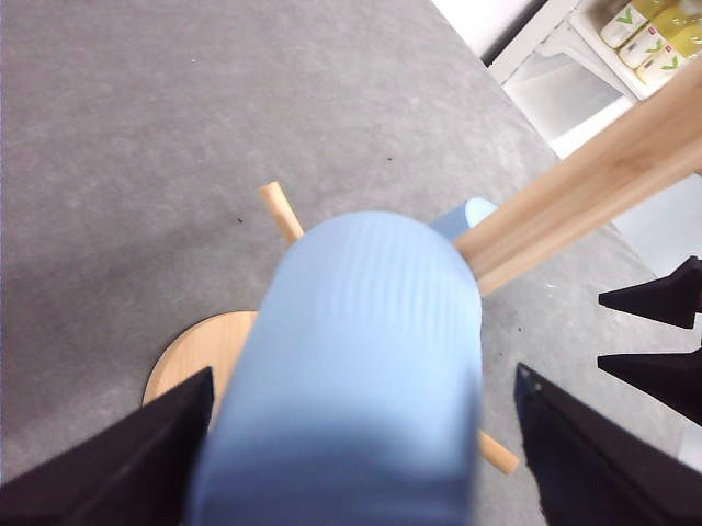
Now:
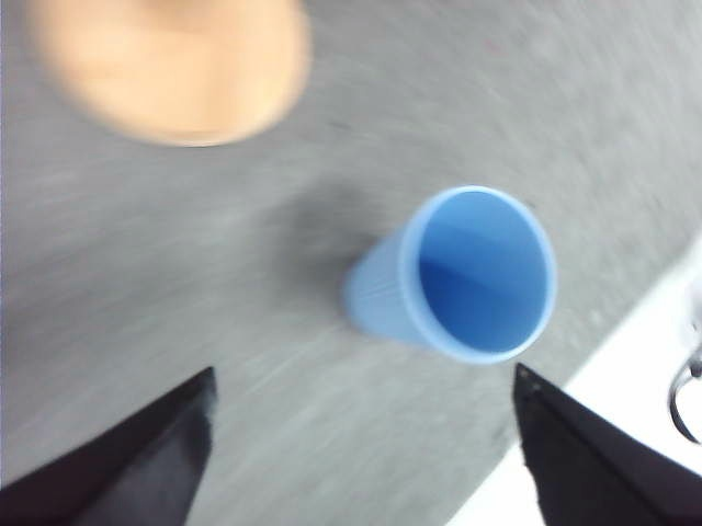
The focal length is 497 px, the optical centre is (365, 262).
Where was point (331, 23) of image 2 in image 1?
hidden
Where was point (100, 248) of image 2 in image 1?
out of view
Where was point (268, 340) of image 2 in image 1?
out of view
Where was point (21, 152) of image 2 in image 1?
out of view
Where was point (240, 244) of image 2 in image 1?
out of view
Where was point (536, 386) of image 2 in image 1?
on the gripper
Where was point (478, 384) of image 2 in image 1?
out of view
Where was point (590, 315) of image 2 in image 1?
out of view
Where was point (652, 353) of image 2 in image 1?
out of view
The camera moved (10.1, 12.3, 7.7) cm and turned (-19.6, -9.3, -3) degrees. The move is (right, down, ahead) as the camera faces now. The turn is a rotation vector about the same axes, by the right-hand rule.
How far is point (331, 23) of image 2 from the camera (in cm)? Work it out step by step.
Same point in image 1: hidden, so can't triangulate
Depth ≈ 35.7 cm
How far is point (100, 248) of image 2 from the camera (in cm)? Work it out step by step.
Same point in image 1: out of view, so can't triangulate
Depth ≈ 27.1 cm
